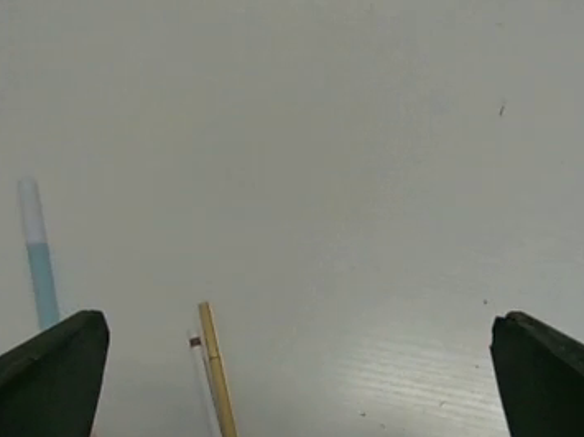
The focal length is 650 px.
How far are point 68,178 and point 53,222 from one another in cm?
3.7

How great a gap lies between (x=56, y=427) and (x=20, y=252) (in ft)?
1.341

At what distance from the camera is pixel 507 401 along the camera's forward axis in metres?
0.137

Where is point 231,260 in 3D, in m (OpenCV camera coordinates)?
(-0.044, 0.031, 0.472)

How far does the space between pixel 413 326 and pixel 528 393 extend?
32.4 centimetres

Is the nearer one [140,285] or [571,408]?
[571,408]

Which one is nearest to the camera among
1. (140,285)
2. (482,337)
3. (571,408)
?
(571,408)

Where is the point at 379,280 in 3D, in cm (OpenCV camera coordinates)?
(6.2, 4.3, 45.4)

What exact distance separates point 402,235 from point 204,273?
0.145m

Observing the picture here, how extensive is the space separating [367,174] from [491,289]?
12.1cm

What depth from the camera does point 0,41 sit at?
551mm

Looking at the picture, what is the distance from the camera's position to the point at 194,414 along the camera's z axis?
1.453ft

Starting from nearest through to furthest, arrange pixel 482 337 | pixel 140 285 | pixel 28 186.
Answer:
pixel 482 337 < pixel 140 285 < pixel 28 186

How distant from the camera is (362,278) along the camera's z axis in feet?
1.496

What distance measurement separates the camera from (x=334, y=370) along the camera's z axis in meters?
0.440

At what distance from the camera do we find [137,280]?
1.562 ft

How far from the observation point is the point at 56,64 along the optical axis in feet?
1.763

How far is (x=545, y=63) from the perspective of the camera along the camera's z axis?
48.6 cm

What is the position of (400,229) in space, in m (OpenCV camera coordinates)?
(0.078, 0.008, 0.463)

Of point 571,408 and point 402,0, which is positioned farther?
point 402,0

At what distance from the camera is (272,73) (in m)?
0.511

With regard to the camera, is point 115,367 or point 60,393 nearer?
point 60,393

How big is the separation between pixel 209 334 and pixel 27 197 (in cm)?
18.3
